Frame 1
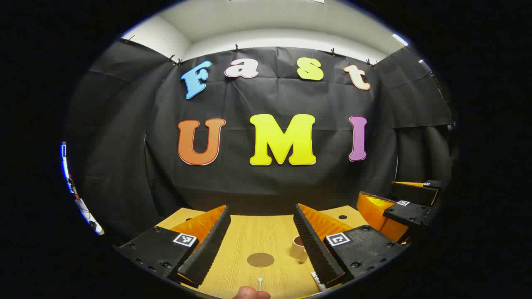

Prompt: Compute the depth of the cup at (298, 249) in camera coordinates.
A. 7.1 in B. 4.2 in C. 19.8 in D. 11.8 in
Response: D. 11.8 in

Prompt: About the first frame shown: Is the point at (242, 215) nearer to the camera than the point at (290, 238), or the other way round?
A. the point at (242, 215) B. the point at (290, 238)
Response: B. the point at (290, 238)

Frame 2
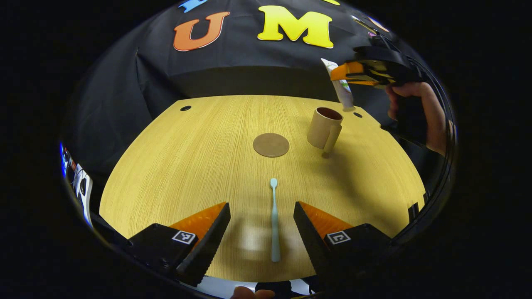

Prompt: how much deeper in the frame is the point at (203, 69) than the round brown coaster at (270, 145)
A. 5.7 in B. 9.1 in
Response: A. 5.7 in

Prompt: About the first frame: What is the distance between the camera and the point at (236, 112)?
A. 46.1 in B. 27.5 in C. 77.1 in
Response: B. 27.5 in

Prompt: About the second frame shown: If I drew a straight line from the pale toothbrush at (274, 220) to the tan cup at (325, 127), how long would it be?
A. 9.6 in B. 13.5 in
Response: A. 9.6 in

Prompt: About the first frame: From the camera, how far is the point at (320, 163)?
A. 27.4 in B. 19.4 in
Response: A. 27.4 in

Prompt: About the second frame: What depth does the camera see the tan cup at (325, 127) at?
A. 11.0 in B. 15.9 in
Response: A. 11.0 in

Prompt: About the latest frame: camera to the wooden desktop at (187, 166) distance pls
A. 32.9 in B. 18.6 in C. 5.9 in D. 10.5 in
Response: D. 10.5 in

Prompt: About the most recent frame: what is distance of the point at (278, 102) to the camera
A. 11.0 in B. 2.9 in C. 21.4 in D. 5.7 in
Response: C. 21.4 in

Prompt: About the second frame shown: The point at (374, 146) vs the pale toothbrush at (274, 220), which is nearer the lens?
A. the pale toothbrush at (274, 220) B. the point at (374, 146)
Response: A. the pale toothbrush at (274, 220)

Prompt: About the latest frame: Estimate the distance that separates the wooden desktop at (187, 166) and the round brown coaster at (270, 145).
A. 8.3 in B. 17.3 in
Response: A. 8.3 in

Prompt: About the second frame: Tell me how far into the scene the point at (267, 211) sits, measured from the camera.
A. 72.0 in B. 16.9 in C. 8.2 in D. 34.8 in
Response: C. 8.2 in

